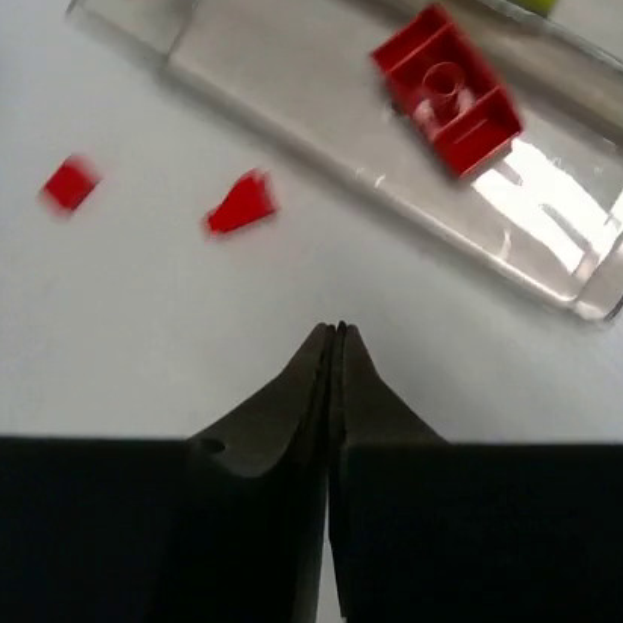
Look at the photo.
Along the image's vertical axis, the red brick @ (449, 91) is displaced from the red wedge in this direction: up.
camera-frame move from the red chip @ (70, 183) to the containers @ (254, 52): 3.7 inches right, 2.3 inches up and 0.5 inches back
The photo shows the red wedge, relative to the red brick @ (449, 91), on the left.
